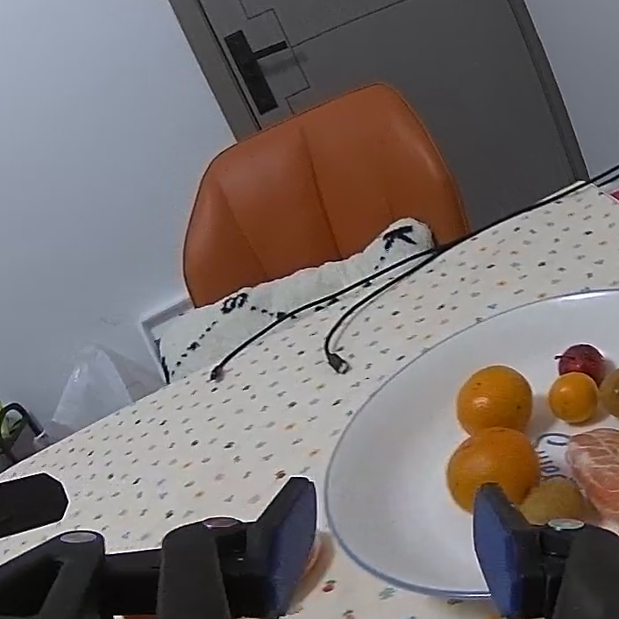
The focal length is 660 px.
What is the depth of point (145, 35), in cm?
155.2
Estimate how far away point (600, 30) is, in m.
1.34
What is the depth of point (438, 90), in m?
1.73
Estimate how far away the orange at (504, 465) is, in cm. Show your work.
Actual size ≈ 4.0 cm
Opposite edges: (446, 473), (537, 461)
Size in pixels = √((537 - 446)² + (473 - 461)²) = 92 px
Distance = focal length × actual size / size in pixels = 660 × 4.0 / 92 = 28.7 cm
